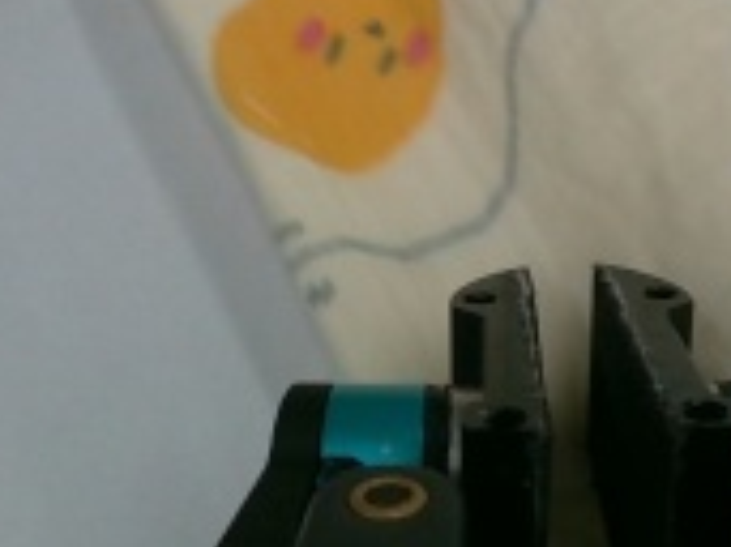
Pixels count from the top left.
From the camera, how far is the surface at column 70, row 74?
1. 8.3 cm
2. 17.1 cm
2
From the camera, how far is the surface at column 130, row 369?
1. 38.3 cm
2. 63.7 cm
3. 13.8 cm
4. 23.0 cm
3
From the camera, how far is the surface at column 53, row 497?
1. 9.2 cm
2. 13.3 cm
2
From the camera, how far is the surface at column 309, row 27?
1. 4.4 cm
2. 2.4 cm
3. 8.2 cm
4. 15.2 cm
4
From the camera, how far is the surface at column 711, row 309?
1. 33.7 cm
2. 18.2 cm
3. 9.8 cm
3
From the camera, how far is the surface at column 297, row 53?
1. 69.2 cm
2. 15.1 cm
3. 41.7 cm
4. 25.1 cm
2
